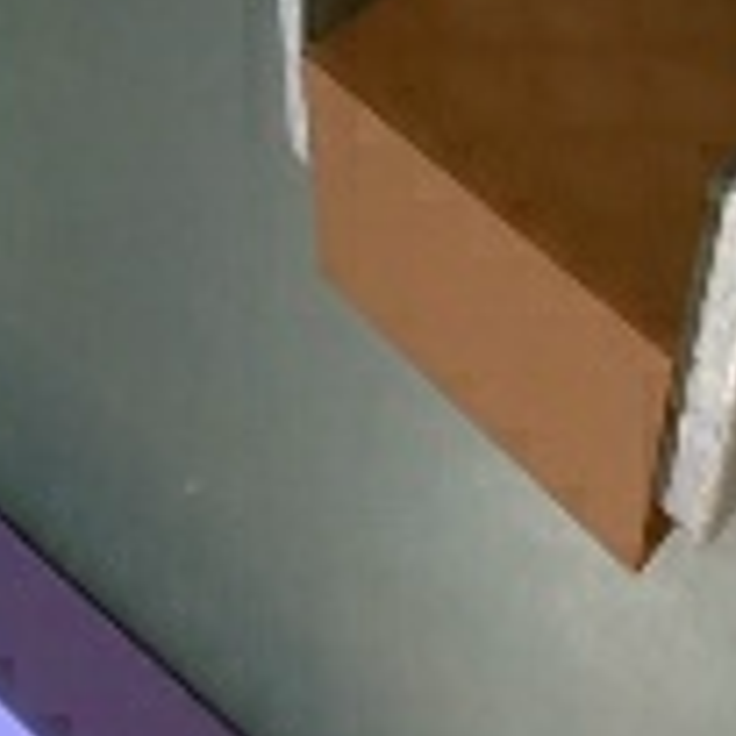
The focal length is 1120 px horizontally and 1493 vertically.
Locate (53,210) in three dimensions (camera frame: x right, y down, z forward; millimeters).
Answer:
(-83, -31, 306)

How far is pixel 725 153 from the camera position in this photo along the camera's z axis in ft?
0.495

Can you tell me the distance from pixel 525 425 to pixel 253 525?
0.436 ft

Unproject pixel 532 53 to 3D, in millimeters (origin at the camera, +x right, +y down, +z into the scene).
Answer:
(24, -34, 164)

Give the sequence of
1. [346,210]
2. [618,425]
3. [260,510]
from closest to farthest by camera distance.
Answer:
1. [618,425]
2. [346,210]
3. [260,510]

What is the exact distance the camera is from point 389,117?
0.156m

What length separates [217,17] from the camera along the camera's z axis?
28.4 cm

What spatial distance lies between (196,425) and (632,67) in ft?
0.505

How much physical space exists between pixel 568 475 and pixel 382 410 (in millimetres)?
112

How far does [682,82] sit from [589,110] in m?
0.015

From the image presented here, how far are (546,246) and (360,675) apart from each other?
141 mm

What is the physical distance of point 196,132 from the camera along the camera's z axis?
0.286 m

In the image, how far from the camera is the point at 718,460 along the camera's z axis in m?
0.128

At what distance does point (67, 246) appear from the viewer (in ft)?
0.997

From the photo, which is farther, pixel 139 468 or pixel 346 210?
pixel 139 468

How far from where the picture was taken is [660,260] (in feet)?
0.459

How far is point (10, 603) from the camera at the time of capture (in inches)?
10.85

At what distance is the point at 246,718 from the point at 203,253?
87 millimetres

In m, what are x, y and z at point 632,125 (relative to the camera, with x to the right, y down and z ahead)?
(0.037, -0.025, 0.155)

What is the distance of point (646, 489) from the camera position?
0.139 meters

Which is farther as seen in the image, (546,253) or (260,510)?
(260,510)

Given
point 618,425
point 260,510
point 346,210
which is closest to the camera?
point 618,425
